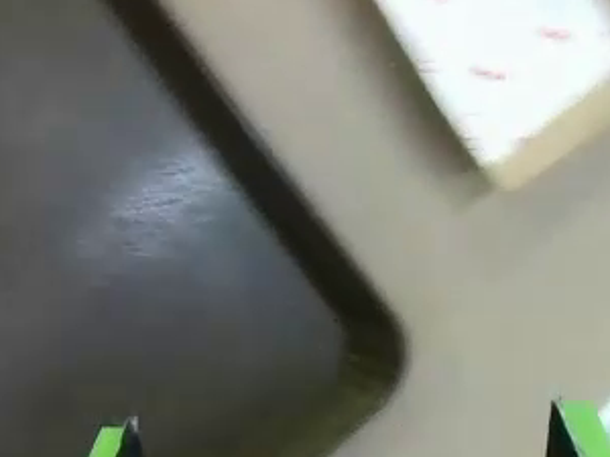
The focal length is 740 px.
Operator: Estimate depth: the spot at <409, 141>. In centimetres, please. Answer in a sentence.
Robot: The z-distance from the camera to the spot at <409, 141> is 34.4 cm.
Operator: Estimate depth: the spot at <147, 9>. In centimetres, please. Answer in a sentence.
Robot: The z-distance from the camera to the spot at <147, 9> is 29.8 cm.
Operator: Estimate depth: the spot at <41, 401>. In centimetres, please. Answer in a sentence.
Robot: The z-distance from the camera to the spot at <41, 401> is 30.6 cm.
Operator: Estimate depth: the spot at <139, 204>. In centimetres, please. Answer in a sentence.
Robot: The z-distance from the camera to the spot at <139, 204> is 31.4 cm.
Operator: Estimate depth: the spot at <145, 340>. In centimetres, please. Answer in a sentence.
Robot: The z-distance from the camera to the spot at <145, 340> is 31.6 cm.
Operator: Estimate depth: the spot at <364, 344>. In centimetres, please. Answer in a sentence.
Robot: The z-distance from the camera to the spot at <364, 344> is 33.0 cm.
